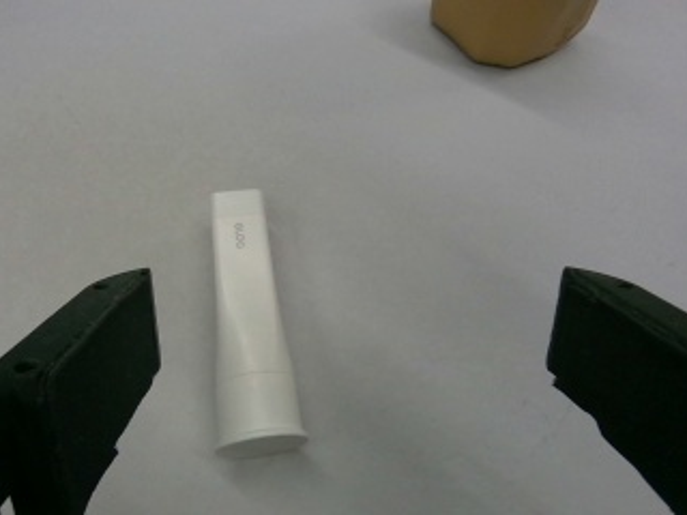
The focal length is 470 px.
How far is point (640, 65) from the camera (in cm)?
25.6
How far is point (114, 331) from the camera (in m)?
0.079
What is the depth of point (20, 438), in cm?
6.0
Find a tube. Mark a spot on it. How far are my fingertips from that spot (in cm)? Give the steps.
Where the fingertips would meet: at (349, 284), depth ≈ 11.2 cm
Tube: at (250, 322), depth ≈ 14.2 cm
Ahead = object depth - fingertip depth = 14.2 - 11.2 = 3.0 cm
Right of the fingertips ≈ -2.8 cm
Down from the fingertips ≈ 1.3 cm
Straight-line distance = sqrt(ahead^2 + right^2 + down^2) = sqrt(3.0^2 + (-2.8)^2 + 1.3^2) = 4.3 cm
